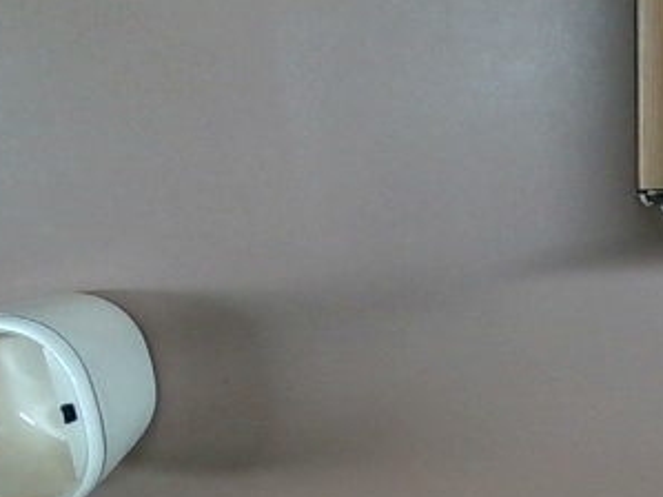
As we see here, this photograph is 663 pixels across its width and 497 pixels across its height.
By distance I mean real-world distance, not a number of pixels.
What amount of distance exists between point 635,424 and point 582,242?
0.149 metres

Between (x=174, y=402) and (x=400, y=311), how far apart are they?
189 millimetres

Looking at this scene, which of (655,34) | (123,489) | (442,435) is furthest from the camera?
(123,489)

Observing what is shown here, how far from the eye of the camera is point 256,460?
2.208ft

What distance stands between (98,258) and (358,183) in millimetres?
201

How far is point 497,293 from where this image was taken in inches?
24.79

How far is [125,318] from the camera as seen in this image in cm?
64.7

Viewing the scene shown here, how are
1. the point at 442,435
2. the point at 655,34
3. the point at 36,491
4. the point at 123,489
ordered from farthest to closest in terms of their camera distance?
1. the point at 123,489
2. the point at 442,435
3. the point at 36,491
4. the point at 655,34

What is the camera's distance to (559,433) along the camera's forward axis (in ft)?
2.084

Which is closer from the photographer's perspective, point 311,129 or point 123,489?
point 311,129

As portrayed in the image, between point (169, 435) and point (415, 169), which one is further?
point (169, 435)

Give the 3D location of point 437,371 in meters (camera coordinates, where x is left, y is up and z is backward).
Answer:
(-0.081, -0.094, -0.643)

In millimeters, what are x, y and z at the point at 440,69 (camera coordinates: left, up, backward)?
(-78, 125, -617)

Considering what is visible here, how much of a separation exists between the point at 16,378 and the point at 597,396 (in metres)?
0.427

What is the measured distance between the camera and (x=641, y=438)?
24.65 inches

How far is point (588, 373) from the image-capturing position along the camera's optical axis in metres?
0.627

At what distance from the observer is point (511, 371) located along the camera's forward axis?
25.00 inches

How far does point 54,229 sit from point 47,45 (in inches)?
5.08

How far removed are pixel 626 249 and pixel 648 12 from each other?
0.543ft

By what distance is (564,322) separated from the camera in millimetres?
625

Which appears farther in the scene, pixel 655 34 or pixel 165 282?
pixel 165 282

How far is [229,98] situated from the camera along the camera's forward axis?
64.2 centimetres

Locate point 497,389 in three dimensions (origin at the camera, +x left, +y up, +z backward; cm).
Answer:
(-12.7, -10.7, -63.8)
